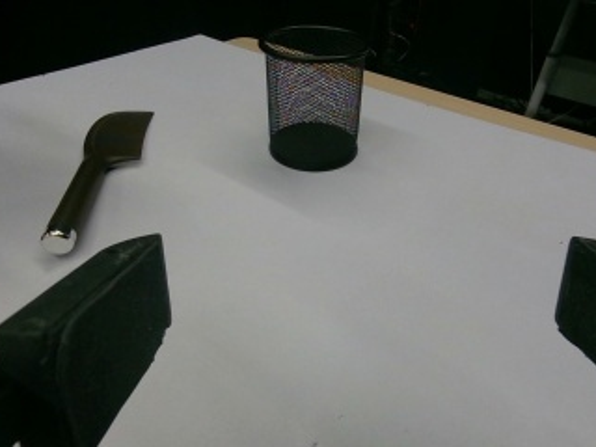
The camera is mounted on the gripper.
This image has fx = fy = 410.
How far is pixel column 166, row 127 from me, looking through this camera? approximately 0.415 meters
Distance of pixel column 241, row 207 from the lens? approximately 0.316 meters
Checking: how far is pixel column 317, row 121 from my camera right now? approximately 0.325 meters
